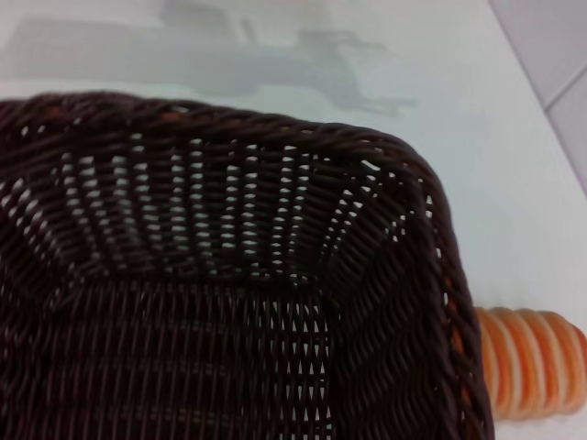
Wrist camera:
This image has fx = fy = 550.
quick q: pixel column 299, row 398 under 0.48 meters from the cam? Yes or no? Yes.
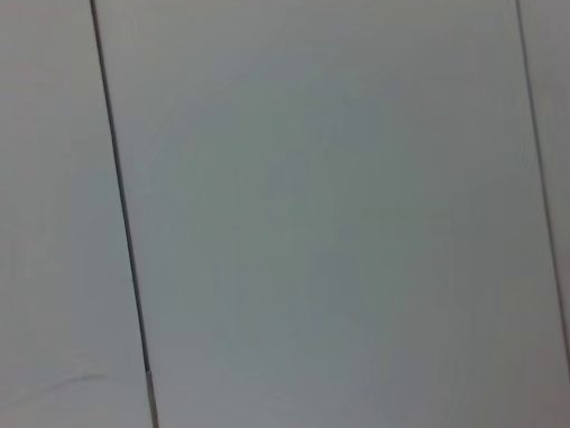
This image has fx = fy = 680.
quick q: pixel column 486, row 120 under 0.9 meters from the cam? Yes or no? Yes.
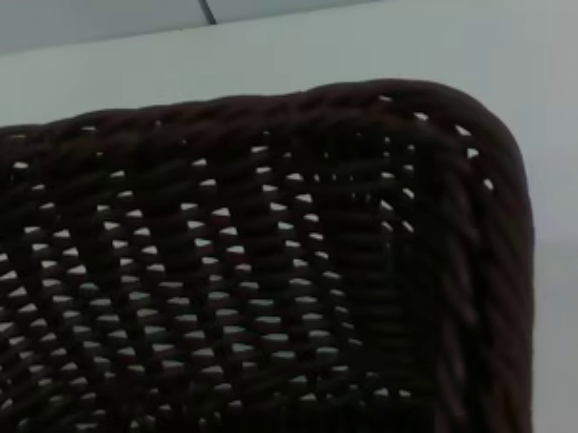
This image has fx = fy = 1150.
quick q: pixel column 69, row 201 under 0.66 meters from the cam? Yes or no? Yes.
